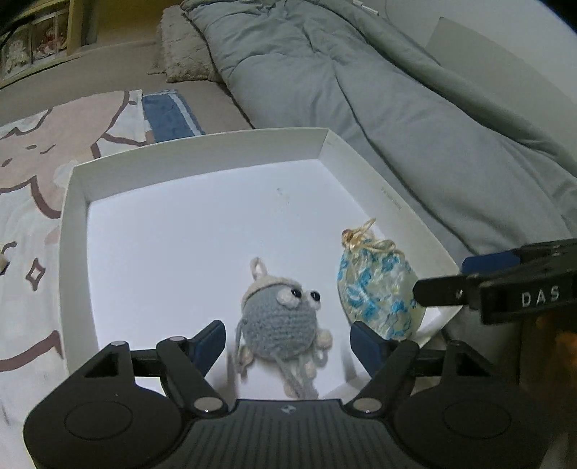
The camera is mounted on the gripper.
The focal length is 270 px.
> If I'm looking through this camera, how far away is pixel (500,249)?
205 mm.
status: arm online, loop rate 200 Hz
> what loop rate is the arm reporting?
The arm reports a loop rate of 200 Hz.
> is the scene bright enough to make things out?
Yes, soft and fairly bright.
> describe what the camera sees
A black gripper is over a shallow white box on a bed, with a grey crocheted toy and a small blue-and-white patterned pouch inside, and grey bedding behind.
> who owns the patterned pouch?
Can't tell from a photo.
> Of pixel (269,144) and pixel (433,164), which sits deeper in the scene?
Pixel (269,144).
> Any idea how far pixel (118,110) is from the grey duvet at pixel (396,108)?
433 mm.
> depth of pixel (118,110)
330 mm.
